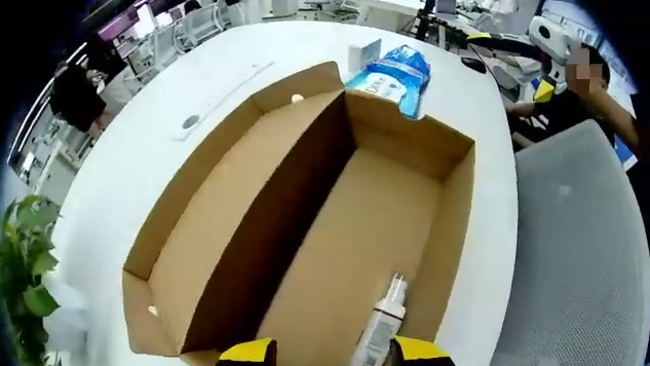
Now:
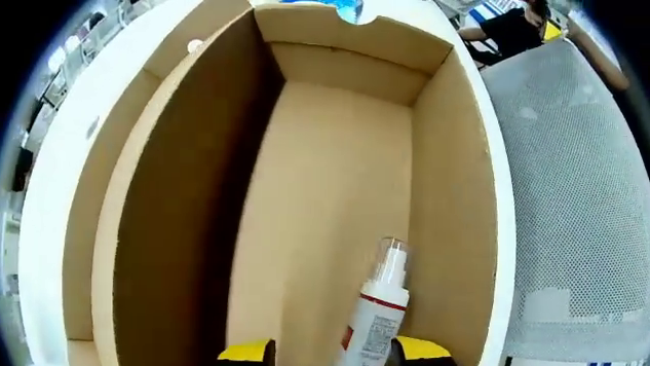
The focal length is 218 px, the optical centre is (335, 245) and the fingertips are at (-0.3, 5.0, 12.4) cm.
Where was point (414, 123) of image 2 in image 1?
[440, 195]
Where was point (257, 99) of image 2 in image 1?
[334, 154]
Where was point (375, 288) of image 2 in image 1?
[383, 303]
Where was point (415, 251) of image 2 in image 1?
[417, 285]
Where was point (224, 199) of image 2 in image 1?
[298, 220]
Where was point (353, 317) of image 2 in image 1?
[365, 319]
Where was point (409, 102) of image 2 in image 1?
[440, 178]
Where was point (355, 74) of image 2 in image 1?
[406, 151]
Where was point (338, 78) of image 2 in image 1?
[394, 152]
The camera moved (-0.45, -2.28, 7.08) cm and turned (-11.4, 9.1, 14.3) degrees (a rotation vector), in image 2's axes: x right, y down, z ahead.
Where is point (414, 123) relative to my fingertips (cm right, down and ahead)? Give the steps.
Match in image 1: (440, 195)
Lens distortion: large, but it has little effect on this depth
With the camera's turn undone = (440, 195) rotated by (11.4, -9.1, -14.3) degrees = (386, 130)
Disparity in x = 386 - 414 = -28 px
Pixels from centre = 386 - 335 = 51 px
Depth = (focal length * move right - pixels from centre * move ahead) / disparity = (218 * (-0.45) - 51 * 7.08) / (-28) = (-98.1 - 361.08) / (-28) = -459.18 / (-28) = 16.4 cm
Right of the camera ≈ 7.1 cm
Down from the camera ≈ -10.9 cm
From the fingertips = (right, down, depth) - fingertips = (7.1, -10.9, 16.4) - (-0.3, 5.0, 12.4) = (7.4, -15.9, 4.0) cm
Between the fingers? no
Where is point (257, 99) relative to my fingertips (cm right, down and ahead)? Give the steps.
Match in image 1: (334, 154)
Lens distortion: too large to triangulate
Estimated depth ≈ 14.1 cm
Right of the camera ≈ -6.5 cm
Down from the camera ≈ -12.0 cm
From the fingertips = (right, down, depth) - fingertips = (-6.5, -12.0, 14.1) - (-0.3, 5.0, 12.4) = (-6.2, -17.0, 1.7) cm
Between the fingers? no
